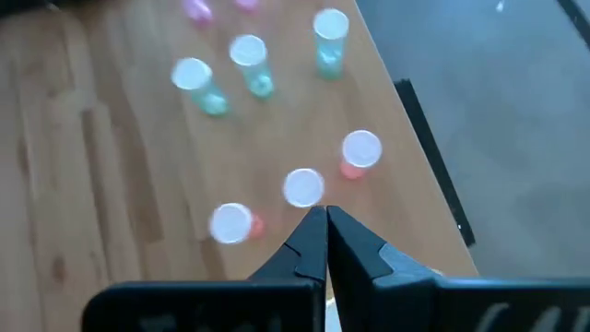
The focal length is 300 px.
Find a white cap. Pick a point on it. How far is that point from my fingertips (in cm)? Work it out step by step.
Where the fingertips would meet: at (330, 217), depth ≈ 10.9 cm
White cap: at (304, 180), depth ≈ 20.0 cm
Forward = object depth - fingertip depth = 20.0 - 10.9 = 9.1 cm
Right of the fingertips ≈ -0.8 cm
Down from the fingertips ≈ -0.9 cm
Straight-line distance = √(forward² + right² + down²) = √(9.1² + (-0.8)² + (-0.9)²) = 9.2 cm
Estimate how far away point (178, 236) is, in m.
0.406
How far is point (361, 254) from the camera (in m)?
0.069
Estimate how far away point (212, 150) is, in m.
0.273
